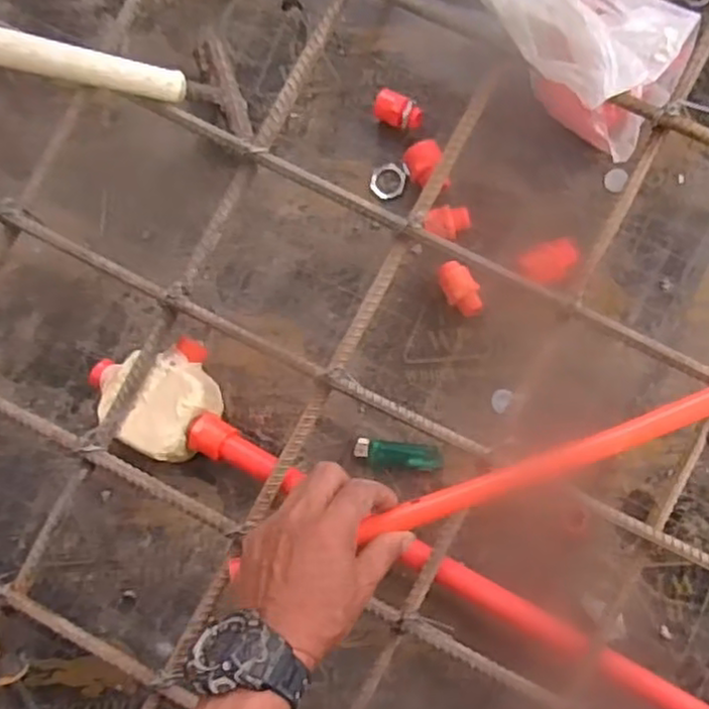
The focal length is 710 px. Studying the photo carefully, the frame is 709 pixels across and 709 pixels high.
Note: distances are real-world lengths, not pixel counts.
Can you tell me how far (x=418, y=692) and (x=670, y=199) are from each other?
501mm

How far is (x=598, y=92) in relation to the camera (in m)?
0.548

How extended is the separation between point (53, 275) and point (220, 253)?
6.33 inches

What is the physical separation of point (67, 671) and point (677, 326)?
2.107 ft

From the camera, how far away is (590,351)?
0.603 meters

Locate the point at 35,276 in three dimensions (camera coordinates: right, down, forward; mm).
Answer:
(-299, -70, 742)

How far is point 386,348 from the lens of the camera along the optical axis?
656mm

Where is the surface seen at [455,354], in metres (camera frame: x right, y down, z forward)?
(0.095, 0.001, 0.653)

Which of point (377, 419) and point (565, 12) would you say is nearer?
point (565, 12)

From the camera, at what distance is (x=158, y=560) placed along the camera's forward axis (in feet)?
2.205

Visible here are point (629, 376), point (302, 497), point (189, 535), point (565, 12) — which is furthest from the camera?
point (189, 535)

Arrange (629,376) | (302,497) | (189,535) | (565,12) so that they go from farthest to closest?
1. (189,535)
2. (629,376)
3. (565,12)
4. (302,497)

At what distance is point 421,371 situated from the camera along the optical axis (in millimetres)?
653

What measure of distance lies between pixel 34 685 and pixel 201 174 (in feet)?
1.621

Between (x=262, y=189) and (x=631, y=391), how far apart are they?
1.288 feet

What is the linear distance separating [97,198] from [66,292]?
101mm

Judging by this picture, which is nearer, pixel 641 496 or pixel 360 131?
pixel 641 496

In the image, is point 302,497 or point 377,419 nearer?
point 302,497

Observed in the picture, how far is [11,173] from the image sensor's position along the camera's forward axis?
2.491 feet

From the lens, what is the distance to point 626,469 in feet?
1.957

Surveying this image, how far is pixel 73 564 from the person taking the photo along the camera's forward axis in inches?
27.02

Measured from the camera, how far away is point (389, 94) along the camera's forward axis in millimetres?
672

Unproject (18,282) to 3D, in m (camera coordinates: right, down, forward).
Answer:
(-0.315, -0.064, 0.746)
